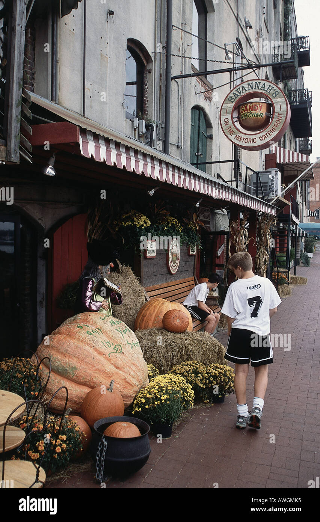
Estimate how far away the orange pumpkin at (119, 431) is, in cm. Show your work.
Edges: (103, 433), (140, 433)
True size ≈ 34.0 cm
Size in the image = 140 - 103 = 37 px
Focal length ≈ 410 px
Distance from the camera = focal length × true size / size in the image = 410 × 34.0 / 37 = 376.8 cm
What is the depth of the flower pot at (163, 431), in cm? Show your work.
Edges: (150, 429), (172, 429)
True size ≈ 23.6 cm
Size in the image = 172 - 150 = 22 px
Distance from the camera = focal length × true size / size in the image = 410 × 23.6 / 22 = 439.8 cm
